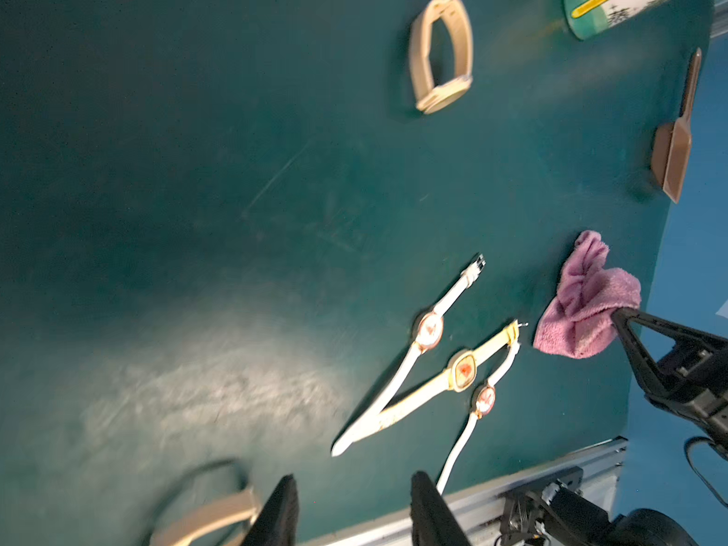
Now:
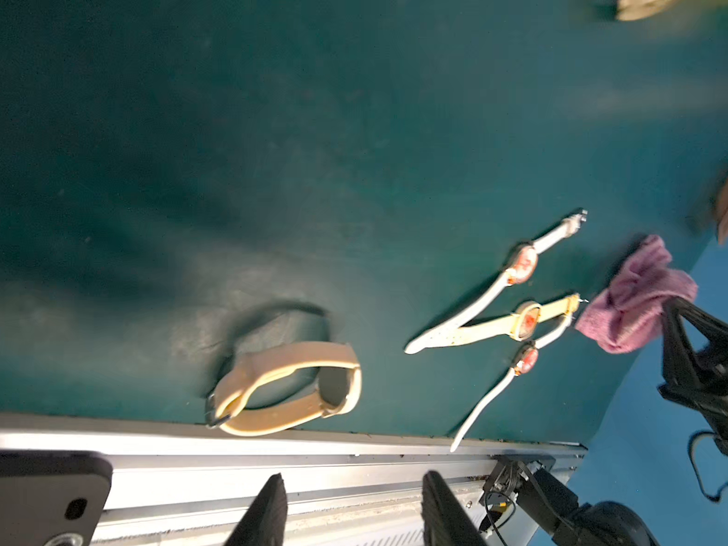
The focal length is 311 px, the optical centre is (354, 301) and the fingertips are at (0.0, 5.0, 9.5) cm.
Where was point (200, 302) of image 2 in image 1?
[102, 506]
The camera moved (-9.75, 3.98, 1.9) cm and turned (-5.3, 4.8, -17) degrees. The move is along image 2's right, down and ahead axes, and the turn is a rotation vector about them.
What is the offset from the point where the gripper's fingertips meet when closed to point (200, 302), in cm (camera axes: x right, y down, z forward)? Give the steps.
In image 1: (102, 506)
Lens distortion: small
Without the rotation = (102, 506) rotated by (5.3, -4.8, 17) degrees = (21, 395)
Parallax in x = 21 - 200 = -179 px
Pixels from centre = 21 - 354 = -333 px
Depth = (focal length * move right - pixels from centre * move ahead) / parallax = (311 * (-9.75) - (-333) * 1.9) / (-179) = (-3032.25 - (-632.7)) / (-179) = -2399.55 / (-179) = 13.4 cm
Right of the camera = (x - centre x) * depth / focal length = (200 - 354) * 13.4 / 311 = -6.6 cm
Down from the camera = (y - centre y) * depth / focal length = (302 - 301) * 13.4 / 311 = 0.0 cm
Offset = (right, down, depth) - fingertips = (-6.6, 0.0, 13.4) - (0.0, 5.0, 9.5) = (-6.6, -5.0, 3.9) cm
If I closed now, would that point be between the fingertips? no
